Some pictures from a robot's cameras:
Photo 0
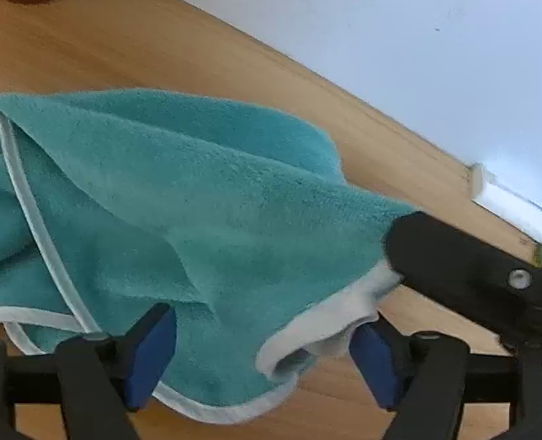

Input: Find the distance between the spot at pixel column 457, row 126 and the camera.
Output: 41.4 cm
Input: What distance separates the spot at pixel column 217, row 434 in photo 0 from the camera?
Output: 25.0 cm
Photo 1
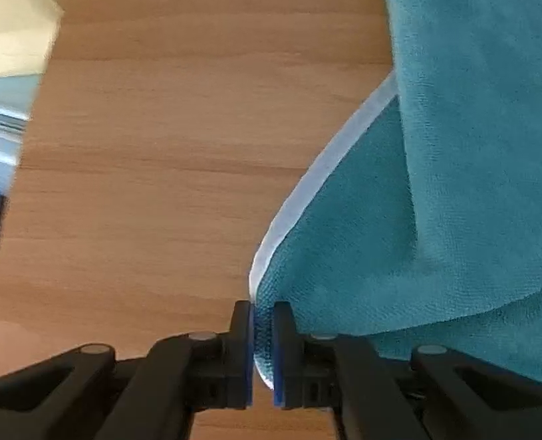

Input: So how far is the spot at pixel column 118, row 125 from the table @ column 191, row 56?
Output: 4.7 cm
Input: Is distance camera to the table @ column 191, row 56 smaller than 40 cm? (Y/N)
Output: Y
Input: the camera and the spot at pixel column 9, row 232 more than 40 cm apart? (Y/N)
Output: N
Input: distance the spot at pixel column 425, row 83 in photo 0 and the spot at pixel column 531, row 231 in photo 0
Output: 21.1 cm
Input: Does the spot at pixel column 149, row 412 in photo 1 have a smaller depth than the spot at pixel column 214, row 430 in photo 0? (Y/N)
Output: Y
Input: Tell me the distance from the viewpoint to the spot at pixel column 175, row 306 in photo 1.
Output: 19.5 cm
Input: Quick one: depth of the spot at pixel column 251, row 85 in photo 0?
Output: 35.5 cm
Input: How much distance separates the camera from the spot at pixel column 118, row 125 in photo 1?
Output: 21.7 cm
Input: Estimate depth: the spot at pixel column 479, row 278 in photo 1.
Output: 16.8 cm
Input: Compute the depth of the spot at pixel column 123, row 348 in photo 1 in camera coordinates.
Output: 19.2 cm
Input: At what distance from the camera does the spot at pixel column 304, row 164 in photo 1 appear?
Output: 20.2 cm
